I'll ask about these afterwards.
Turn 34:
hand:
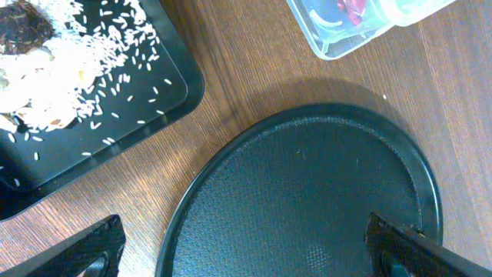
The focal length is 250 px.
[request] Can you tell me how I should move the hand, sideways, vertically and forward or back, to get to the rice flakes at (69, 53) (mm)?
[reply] 142 mm to the left / 47 mm up / 137 mm forward
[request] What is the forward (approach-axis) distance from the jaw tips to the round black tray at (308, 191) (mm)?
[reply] 157 mm
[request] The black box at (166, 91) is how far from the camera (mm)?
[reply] 227 mm
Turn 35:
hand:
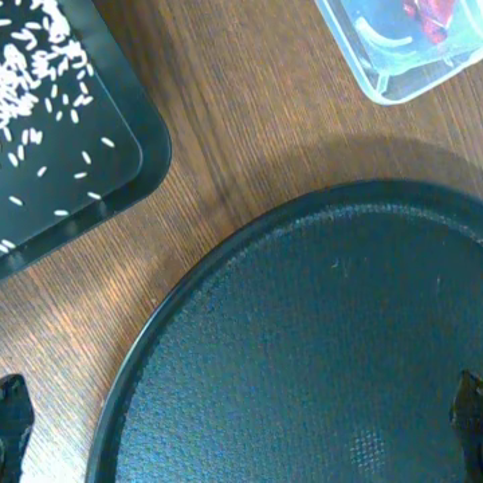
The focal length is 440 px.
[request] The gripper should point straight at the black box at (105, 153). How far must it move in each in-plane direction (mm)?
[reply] 73 mm to the left / 14 mm up
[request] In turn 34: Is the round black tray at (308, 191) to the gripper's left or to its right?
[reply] right
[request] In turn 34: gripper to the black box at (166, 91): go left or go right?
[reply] left
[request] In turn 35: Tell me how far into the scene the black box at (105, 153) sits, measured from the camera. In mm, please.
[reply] 227 mm
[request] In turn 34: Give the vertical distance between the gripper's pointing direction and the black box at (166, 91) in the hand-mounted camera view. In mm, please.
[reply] 11 mm up
